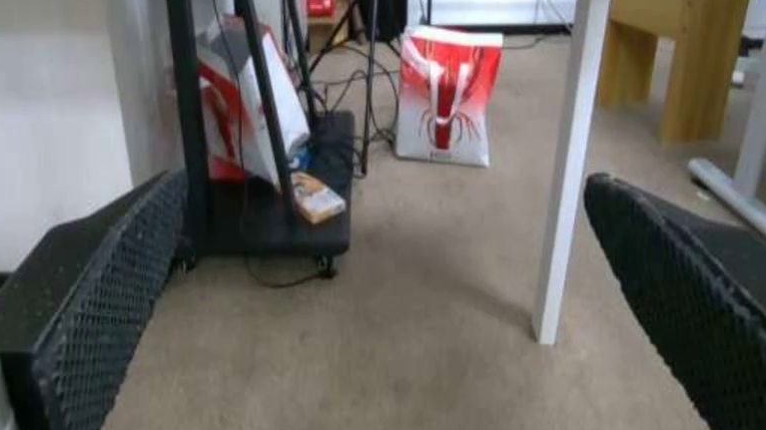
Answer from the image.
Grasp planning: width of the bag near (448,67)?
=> 26 cm
